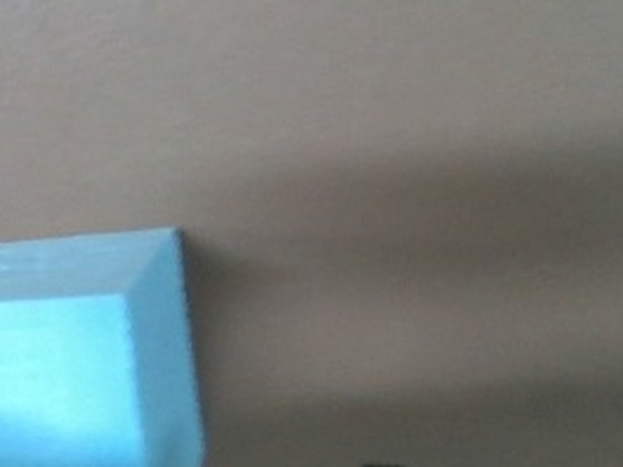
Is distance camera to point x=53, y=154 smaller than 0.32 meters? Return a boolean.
true
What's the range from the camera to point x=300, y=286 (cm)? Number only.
22.9
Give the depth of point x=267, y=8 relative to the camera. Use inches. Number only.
8.5
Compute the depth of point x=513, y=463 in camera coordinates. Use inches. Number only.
9.4
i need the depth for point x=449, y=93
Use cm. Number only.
21.9
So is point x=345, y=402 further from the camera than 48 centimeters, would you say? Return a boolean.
false
